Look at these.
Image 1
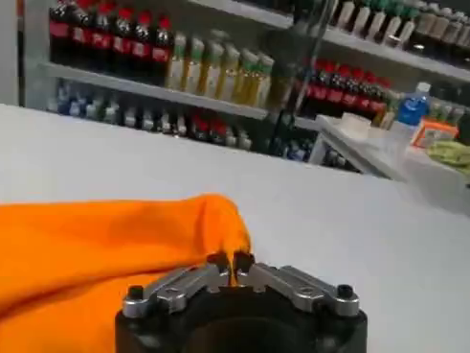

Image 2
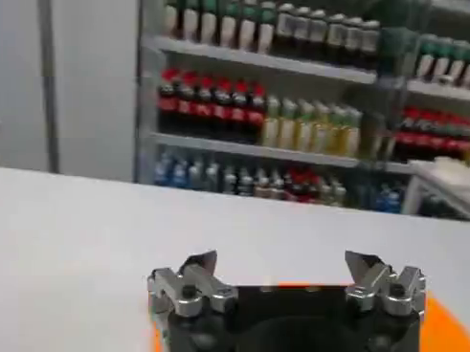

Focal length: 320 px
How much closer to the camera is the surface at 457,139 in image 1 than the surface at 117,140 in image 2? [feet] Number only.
1
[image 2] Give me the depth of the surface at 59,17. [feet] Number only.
6
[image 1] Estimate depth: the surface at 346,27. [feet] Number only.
4
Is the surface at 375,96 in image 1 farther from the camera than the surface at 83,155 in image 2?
no
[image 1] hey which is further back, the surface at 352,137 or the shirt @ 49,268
surface at 352,137
